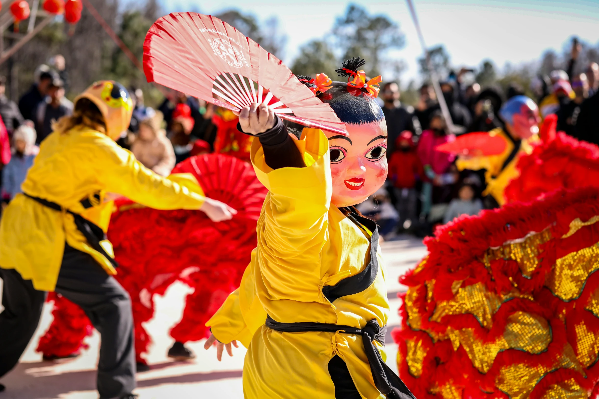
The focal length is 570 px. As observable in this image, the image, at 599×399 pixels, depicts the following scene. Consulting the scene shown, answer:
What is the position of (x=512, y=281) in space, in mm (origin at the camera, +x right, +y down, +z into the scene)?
(672, 259, 1799)

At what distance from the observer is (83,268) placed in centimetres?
276

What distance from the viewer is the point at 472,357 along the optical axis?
69.5 inches

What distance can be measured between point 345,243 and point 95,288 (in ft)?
5.62

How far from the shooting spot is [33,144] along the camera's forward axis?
725 cm

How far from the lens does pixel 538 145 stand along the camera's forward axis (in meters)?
2.69

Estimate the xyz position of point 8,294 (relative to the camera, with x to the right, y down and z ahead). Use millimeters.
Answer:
(-1467, 478, 2879)

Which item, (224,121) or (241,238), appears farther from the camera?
(224,121)

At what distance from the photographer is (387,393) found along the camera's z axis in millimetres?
1411

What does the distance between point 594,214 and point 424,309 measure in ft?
1.96

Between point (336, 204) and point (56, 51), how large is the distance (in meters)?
25.4

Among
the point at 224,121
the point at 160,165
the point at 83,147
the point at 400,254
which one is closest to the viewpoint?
the point at 83,147

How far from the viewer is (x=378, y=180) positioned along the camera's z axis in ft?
5.12

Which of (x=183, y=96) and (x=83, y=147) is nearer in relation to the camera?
(x=83, y=147)

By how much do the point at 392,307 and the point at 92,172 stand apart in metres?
2.44

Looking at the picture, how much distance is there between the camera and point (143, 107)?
8.17 metres

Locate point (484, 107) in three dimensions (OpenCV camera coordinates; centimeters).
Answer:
(245, -122, 754)

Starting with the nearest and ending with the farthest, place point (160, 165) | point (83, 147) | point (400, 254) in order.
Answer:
point (83, 147) → point (160, 165) → point (400, 254)

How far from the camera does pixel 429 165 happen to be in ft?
24.9

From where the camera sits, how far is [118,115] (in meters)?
2.86

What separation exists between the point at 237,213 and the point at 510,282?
167 centimetres

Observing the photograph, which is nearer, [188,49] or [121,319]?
[188,49]

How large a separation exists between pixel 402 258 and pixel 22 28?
49.8 ft
